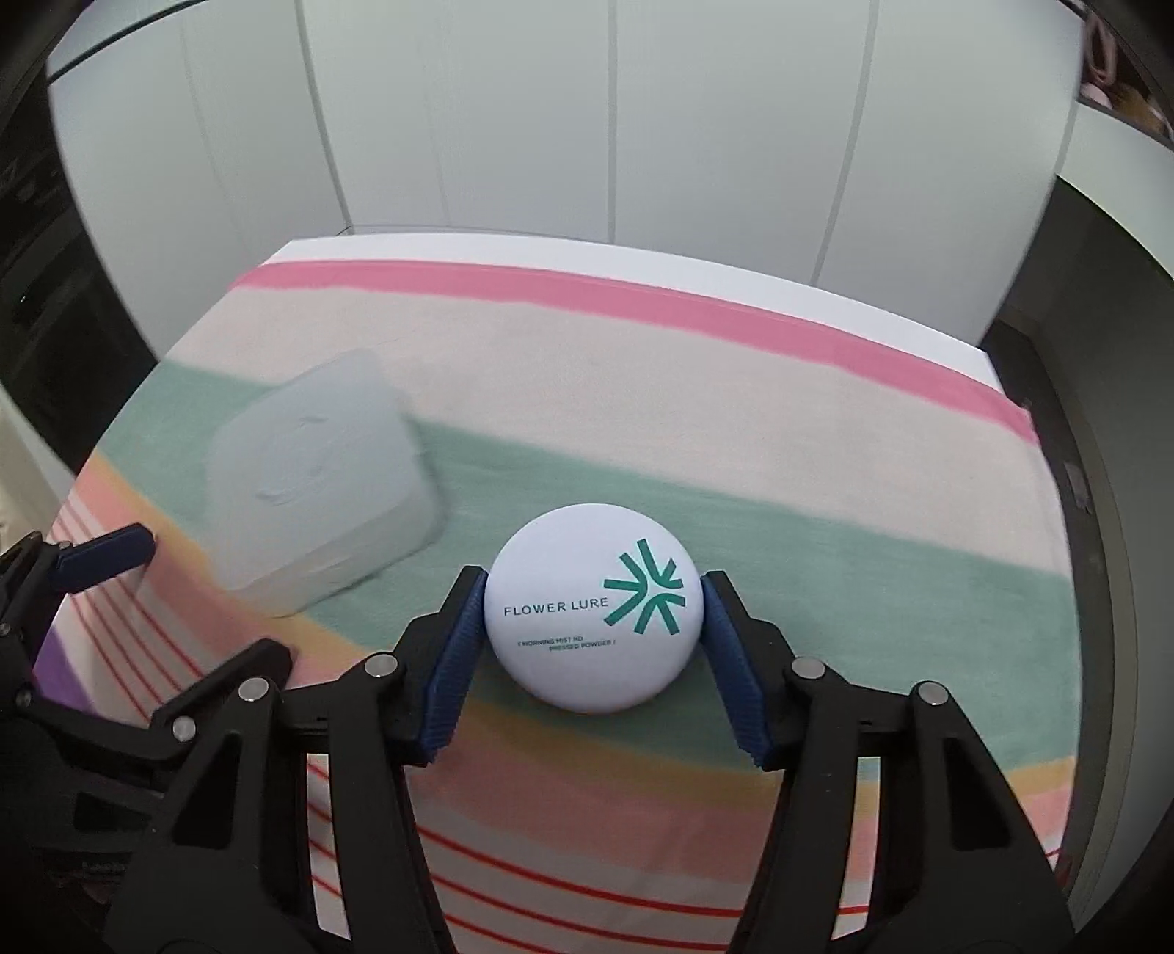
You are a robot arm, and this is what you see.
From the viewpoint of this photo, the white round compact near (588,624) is 10 centimeters away.
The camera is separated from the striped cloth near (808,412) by 17 centimeters.
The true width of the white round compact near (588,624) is 5 centimeters.
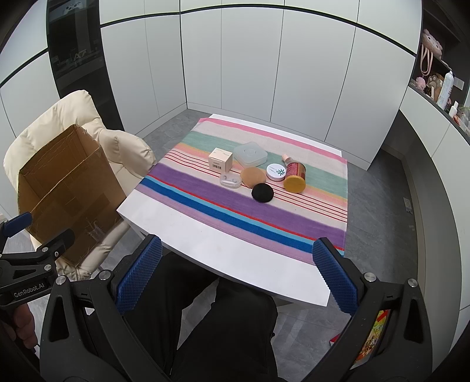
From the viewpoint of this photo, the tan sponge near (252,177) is 47 centimeters away.
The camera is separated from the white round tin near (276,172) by 48 centimeters.
